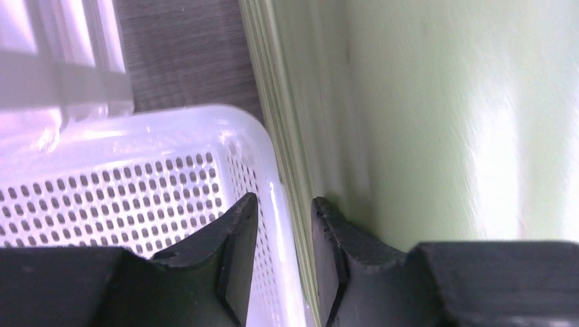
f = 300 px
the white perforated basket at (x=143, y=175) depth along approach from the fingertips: 0.089 m
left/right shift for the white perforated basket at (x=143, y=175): 0.135 m to the left
